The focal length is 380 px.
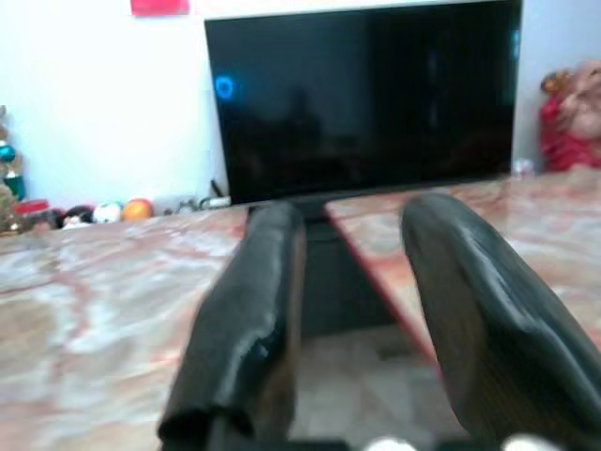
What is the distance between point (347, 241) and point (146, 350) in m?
0.37

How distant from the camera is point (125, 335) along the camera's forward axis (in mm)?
424

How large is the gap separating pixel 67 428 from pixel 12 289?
1.258ft

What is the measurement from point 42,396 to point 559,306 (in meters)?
0.42

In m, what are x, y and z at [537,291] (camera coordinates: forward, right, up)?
(0.063, 0.039, -0.012)

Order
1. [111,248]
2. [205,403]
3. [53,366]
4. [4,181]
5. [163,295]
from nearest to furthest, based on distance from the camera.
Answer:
[205,403] < [53,366] < [163,295] < [111,248] < [4,181]

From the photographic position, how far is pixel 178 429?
0.06m

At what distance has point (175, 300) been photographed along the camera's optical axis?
499 millimetres

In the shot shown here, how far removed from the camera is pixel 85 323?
0.46m

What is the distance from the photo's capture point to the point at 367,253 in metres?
0.60

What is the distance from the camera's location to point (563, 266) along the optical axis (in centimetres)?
49.2

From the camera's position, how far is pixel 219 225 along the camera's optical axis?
0.82 meters

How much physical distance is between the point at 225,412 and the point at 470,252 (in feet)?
0.16

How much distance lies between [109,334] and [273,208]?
0.42 meters

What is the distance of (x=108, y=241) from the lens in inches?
30.85

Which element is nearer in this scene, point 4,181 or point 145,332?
point 145,332

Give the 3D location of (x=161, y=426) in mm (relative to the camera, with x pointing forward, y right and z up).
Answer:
(64, -24, -34)

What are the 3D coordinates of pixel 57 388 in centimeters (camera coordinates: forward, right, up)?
(34.9, -22.5, -15.3)

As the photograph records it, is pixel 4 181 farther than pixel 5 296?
Yes

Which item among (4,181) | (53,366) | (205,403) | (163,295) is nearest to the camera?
(205,403)

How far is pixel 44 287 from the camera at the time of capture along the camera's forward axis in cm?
58.1

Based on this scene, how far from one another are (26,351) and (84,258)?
0.992 feet

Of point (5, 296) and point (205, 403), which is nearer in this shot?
point (205, 403)
